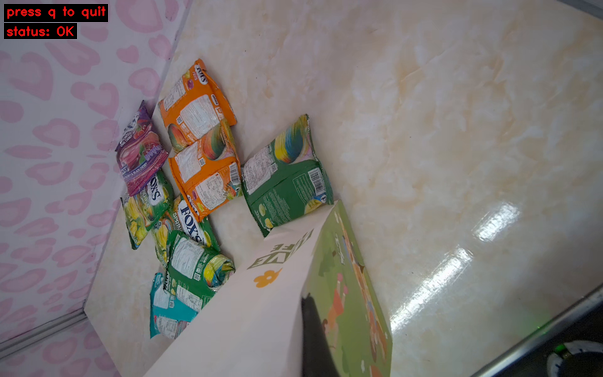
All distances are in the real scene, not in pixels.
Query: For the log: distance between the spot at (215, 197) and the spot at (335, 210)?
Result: 8.8in
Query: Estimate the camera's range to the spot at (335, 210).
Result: 11.0in
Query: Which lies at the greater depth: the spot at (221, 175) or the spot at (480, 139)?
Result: The spot at (221, 175)
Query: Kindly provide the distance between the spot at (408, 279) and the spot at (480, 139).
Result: 7.4in
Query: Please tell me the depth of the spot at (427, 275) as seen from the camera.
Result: 11.1in
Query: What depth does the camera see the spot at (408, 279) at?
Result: 11.5in
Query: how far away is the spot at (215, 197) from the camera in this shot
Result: 14.9in
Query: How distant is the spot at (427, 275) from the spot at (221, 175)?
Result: 13.6in
